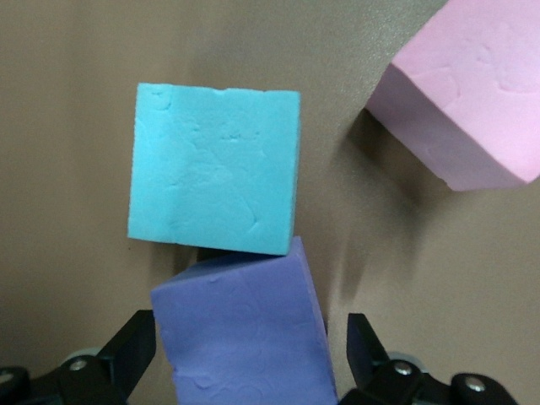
Prompt: Which object is closer to the gripper's fingertips, the pink block located at (456, 94) or the purple block located at (239, 318)?
Response: purple block

Prompt: If the robot picked up the pink block located at (456, 94), which horizontal direction would it need to carry it to reach the light blue block located at (214, 172)?
Response: left

Prompt: Where is the purple block located at (239, 318) vertically in the frame compared to the light blue block located at (214, 172), up or down?
Response: down

